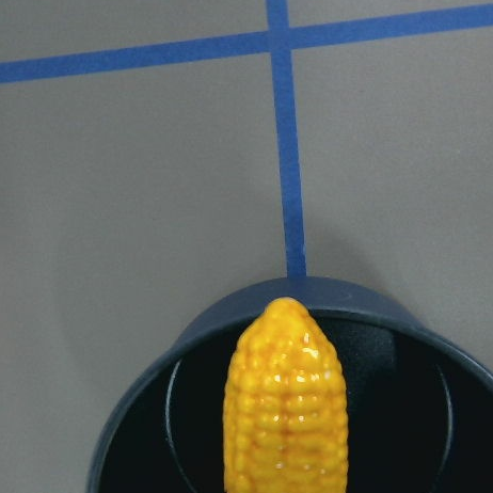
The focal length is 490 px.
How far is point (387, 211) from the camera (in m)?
0.245
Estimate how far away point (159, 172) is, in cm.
25.1
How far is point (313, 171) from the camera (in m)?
0.245
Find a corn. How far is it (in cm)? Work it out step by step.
Location: (284, 399)
Edge pixels: (224, 403), (346, 403)
Span in pixels = 346 - 224 = 122 px
Actual span: about 3.6 cm
Depth = focal length * actual span / span in pixels = 490 * 3.6 / 122 = 14.5 cm
